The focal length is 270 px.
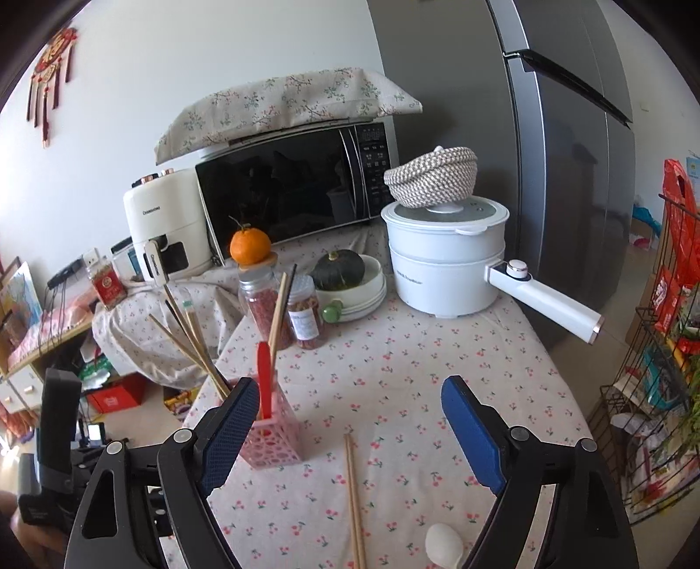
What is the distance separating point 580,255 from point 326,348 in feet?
2.364

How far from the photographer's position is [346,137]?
21.36 inches

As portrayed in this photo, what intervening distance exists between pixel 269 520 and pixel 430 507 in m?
0.185

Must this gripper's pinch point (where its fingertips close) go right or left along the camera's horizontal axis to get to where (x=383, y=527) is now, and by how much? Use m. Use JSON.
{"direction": "right", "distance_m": 0.033}

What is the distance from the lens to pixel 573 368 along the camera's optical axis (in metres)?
0.640

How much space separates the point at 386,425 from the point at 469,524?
0.174m

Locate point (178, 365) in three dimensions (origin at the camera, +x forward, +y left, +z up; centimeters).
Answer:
(66.1, 50.8, -17.1)

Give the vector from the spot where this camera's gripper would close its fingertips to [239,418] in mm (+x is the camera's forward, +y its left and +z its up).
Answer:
(-39, 44, -6)

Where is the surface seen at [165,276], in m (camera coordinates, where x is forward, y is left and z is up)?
(0.561, 0.473, 0.077)

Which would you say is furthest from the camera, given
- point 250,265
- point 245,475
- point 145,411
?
point 145,411

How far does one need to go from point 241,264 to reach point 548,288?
55.4cm

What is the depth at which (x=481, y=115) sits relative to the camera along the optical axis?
44.2cm

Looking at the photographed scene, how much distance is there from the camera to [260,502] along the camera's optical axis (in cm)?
25.2

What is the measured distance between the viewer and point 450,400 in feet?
0.341

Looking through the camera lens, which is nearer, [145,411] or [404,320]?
[404,320]

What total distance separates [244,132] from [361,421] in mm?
586

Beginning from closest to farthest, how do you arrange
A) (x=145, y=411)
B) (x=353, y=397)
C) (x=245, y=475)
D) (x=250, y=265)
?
(x=245, y=475) → (x=353, y=397) → (x=250, y=265) → (x=145, y=411)

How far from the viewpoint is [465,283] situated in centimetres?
43.0

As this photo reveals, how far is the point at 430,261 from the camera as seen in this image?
1.401ft

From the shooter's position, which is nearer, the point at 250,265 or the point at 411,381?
the point at 411,381

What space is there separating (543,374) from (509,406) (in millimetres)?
88

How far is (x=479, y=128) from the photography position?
475 millimetres

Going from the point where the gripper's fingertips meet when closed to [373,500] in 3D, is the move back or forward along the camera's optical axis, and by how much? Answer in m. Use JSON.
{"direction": "forward", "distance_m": 0.116}

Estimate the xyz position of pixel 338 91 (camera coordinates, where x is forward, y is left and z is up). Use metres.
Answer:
(0.465, 0.031, 0.488)

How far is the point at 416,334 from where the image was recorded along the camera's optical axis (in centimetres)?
47.3

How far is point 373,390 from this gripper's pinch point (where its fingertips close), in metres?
0.272

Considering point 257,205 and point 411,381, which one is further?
point 257,205
